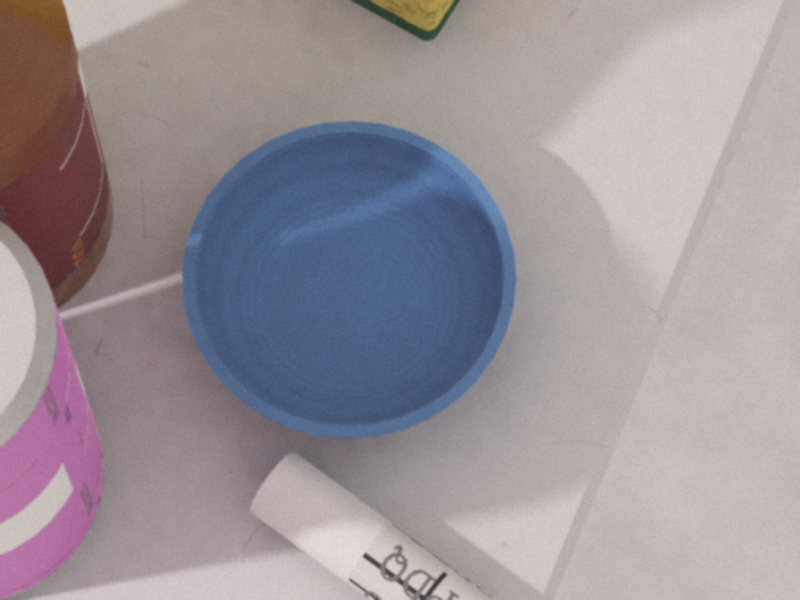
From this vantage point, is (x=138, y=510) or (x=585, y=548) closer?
(x=138, y=510)

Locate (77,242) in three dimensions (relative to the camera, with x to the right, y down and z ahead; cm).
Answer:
(-8.0, -1.4, 75.9)

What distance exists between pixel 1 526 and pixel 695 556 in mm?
1044

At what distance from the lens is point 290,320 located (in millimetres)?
779

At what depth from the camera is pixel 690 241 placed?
79.2cm

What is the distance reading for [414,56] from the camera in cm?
80.6

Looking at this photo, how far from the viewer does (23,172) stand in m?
0.69

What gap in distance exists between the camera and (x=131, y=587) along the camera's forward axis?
76.2cm

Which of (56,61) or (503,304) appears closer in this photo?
(56,61)

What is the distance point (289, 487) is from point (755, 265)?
1.04 meters

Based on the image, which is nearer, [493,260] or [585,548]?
[493,260]

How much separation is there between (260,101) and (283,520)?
0.12 meters

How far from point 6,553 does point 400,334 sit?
12.0cm

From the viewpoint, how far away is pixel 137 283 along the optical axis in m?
0.79

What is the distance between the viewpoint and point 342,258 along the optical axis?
78.5 centimetres

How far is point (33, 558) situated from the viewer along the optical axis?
736mm

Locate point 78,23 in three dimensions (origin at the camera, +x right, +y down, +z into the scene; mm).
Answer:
(-85, -73, 809)
